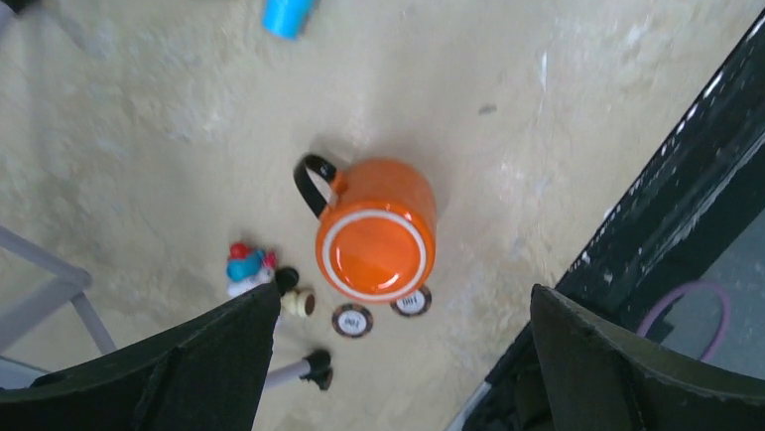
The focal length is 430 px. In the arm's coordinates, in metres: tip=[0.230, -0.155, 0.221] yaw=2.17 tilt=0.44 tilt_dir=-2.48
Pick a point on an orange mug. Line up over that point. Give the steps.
Orange mug: pixel (375, 238)
Going straight down, the gripper lands at: (422, 150)
Gap right in the image ≈ -0.028 m
Gap up in the image ≈ -0.040 m
Image right, in the arm's axes = (cos(yaw), sin(yaw)) = (cos(2.17), sin(2.17)) = (-0.564, 0.826)
Image up, in the arm's axes = (-sin(yaw), cos(yaw)) = (-0.826, -0.564)
Move = gap right · image right + gap up · image up = -0.028 · (-0.564, 0.826) + (-0.040) · (-0.826, -0.564) = (0.049, -0.001) m
New position = tip + move = (0.230, -0.155) + (0.049, -0.001) = (0.279, -0.156) m
Length of the move = √(0.049² + (-0.001)²) = 0.049 m
Lined up already (within 0.02 m)? 0.049 ≥ 0.02, so no
